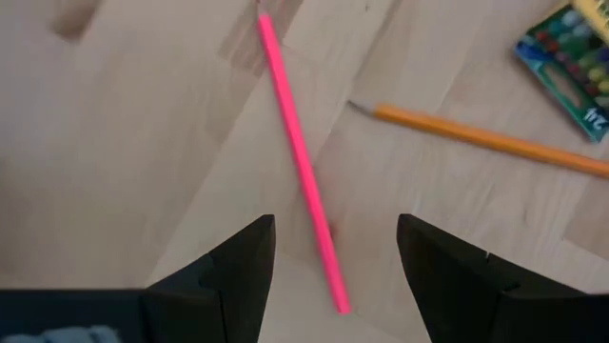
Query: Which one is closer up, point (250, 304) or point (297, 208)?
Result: point (250, 304)
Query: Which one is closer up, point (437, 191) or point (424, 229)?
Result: point (424, 229)
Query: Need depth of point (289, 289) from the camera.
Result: 0.161 m
